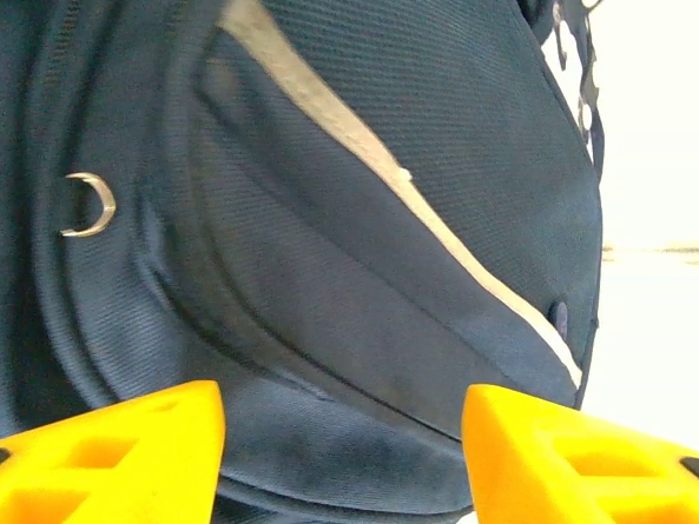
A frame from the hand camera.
Input: At what distance from the camera does the surface at <620, 140> appear?
A) 0.200 m B) 0.609 m C) 0.349 m
Output: B
Input: Please determine how far apart the surface at <486, 443> and the surface at <206, 391> are.
A) 0.078 m B) 0.034 m C) 0.023 m D) 0.051 m
Output: D
Input: what is distance of the surface at <613, 246> to the camera
A) 1.601 m B) 0.818 m
Output: B
Input: Which lies at a shorter distance from the camera: the surface at <540, 501> or the surface at <671, 367>?
A) the surface at <540, 501> B) the surface at <671, 367>
Output: A
